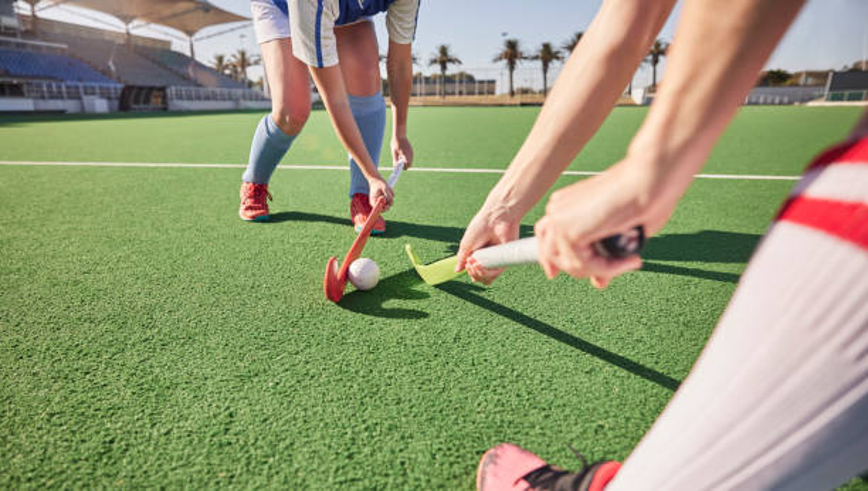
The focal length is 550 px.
the stick handle grip located at <532, 253> vs the blue sock located at <369, 134>, which is further away
Reply in plain English.
=> Farther: the blue sock
